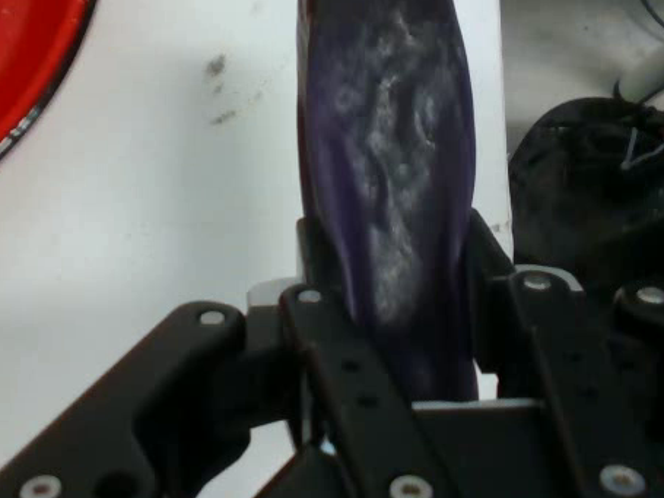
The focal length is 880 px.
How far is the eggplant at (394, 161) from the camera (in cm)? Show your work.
Actual span ≈ 3.6 cm
Edge pixels: (300, 163), (475, 161)
Apparent span = √((475 − 300)² + (163 − 161)²) = 175 px
Depth = focal length × actual span ÷ apparent span = 880 × 3.6 ÷ 175 = 18.1 cm
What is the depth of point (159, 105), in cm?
32.0
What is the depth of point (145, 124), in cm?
31.8
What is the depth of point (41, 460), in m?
0.11
